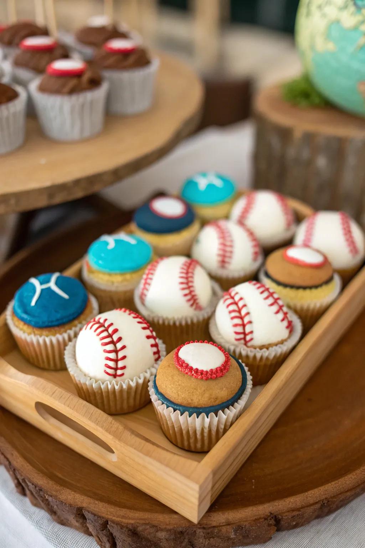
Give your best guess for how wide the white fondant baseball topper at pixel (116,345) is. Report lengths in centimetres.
around 5.8 centimetres
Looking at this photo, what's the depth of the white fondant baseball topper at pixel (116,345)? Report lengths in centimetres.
around 56.8 centimetres
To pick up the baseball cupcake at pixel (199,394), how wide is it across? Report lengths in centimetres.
around 7.4 centimetres
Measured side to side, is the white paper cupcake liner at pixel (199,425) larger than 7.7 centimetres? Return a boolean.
false
